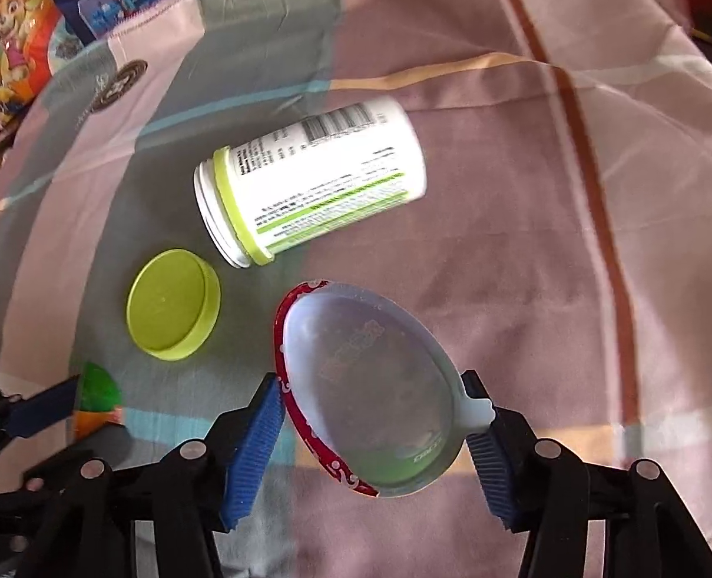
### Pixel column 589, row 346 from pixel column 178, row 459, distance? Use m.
My estimate is 0.148 m.

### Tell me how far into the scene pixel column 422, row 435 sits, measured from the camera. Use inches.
Close to 3.8 in.

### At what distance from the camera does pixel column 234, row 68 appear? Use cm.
The camera is 23.9 cm from pixel column 234, row 68.

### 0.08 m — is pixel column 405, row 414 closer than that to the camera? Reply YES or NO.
NO

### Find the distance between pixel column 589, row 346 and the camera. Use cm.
Estimated at 12.5 cm.

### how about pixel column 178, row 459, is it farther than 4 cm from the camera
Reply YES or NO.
YES

